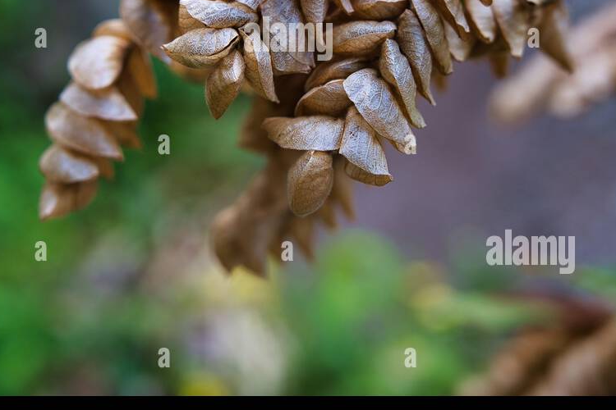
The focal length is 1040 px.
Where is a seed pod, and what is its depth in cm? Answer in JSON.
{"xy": [416, 51], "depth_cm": 16.4}
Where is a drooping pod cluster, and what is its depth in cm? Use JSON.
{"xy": [326, 42], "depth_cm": 16.6}
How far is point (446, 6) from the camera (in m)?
0.167
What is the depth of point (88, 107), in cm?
18.3
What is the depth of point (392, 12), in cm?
16.7
